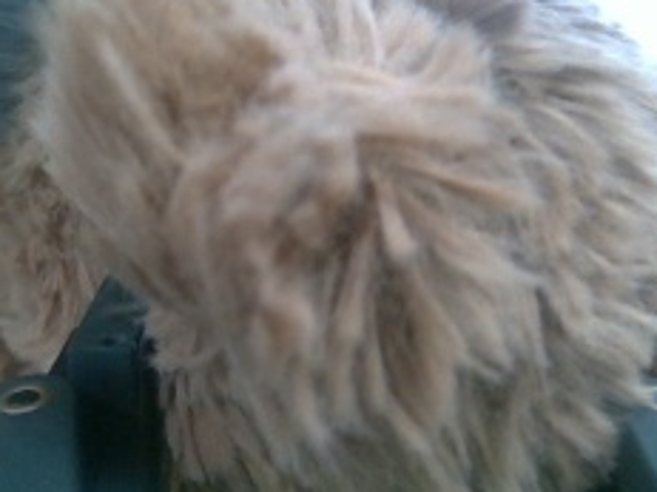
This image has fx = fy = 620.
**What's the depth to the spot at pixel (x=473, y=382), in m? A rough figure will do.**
Approximately 0.07 m.

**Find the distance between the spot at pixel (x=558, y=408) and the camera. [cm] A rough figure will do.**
Approximately 7 cm.

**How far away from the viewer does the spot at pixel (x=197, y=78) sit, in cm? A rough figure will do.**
Approximately 8 cm.

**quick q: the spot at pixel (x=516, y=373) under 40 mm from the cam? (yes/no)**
No.

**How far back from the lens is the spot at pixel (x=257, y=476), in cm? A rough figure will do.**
Approximately 7 cm.

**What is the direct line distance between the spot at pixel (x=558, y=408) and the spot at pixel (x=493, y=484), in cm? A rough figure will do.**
Approximately 1 cm.

